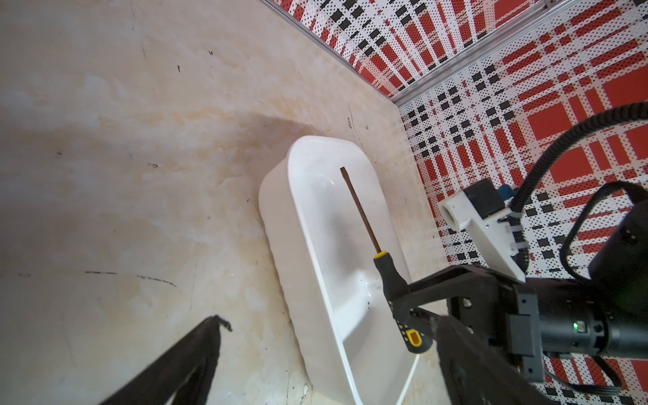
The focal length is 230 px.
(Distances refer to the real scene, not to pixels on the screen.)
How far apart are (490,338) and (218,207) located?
24.8 cm

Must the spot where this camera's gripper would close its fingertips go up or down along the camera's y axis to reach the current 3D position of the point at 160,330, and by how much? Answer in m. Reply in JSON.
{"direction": "down", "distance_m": 0.027}

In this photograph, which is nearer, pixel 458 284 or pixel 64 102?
pixel 64 102

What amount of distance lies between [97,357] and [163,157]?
0.123m

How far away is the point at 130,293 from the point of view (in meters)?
0.138

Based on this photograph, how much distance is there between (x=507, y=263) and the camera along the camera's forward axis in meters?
0.193

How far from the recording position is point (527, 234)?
1.945 ft

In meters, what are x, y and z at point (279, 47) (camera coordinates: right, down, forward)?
(-0.073, -0.218, 0.347)

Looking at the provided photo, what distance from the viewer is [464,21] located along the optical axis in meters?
0.559

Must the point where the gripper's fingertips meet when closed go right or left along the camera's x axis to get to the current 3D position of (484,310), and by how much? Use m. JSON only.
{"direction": "right", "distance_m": 0.132}

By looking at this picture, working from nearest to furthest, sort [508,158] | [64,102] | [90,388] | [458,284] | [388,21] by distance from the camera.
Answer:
[90,388]
[64,102]
[458,284]
[388,21]
[508,158]

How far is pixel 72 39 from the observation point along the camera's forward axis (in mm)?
155

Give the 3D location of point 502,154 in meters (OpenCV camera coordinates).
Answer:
(0.488, -0.119, 0.633)

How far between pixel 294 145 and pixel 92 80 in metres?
0.144

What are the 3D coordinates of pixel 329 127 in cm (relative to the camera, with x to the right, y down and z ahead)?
(0.4, -11.7, 38.8)

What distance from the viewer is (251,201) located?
0.223 meters

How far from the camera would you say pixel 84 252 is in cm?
12.9

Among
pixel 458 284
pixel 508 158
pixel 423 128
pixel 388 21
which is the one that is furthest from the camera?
pixel 423 128

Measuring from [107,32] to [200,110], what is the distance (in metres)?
0.076

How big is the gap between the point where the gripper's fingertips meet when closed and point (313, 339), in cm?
11.0

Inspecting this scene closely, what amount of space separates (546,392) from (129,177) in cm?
94.5

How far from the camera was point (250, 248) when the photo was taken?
20.8cm

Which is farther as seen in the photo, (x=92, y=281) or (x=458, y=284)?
(x=458, y=284)

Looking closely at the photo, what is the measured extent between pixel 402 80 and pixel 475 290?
671mm

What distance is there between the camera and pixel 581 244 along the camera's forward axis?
0.533 metres

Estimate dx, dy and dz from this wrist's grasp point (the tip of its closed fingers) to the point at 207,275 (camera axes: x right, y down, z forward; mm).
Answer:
(-91, 3, 80)
